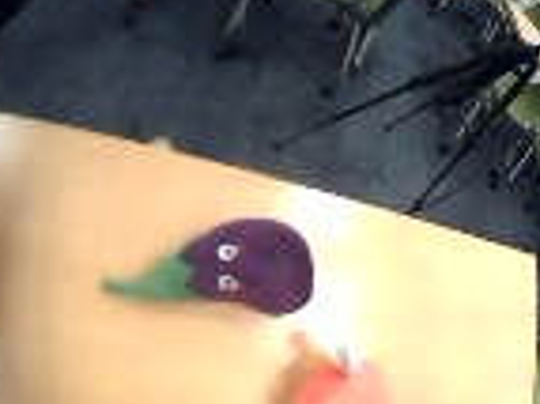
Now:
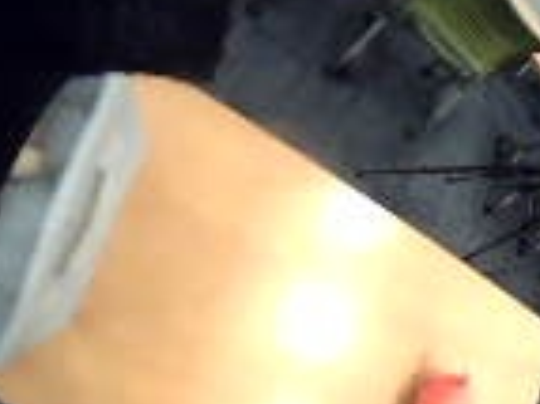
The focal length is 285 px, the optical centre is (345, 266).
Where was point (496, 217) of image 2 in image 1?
[453, 154]
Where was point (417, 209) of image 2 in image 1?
[355, 167]
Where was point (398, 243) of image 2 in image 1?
[200, 184]
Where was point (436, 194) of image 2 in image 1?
[375, 145]
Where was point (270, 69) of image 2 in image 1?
[156, 72]
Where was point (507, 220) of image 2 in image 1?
[468, 156]
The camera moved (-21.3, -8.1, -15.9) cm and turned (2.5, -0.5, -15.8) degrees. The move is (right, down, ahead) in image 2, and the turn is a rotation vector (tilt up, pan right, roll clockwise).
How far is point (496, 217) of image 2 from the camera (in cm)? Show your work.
In image 1: (453, 154)
Lens distortion: too large to triangulate
Depth ~ 199.3 cm
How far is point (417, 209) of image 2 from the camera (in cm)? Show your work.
In image 1: (355, 167)
Lens distortion: small
Corrected for the turn = (355, 167) rotated by (-2.5, 0.5, 15.8) degrees = (382, 187)
Shift in x = 382 - 417 = -35 px
Pixels from centre = 382 - 345 = 37 px
Depth = (focal length * move right - pixels from centre * move ahead) / shift = (285 * (-21.3) - 37 * (-15.9)) / (-35) = (-6070.5 - (-588.3)) / (-35) = -5482.2 / (-35) = 156.6 cm
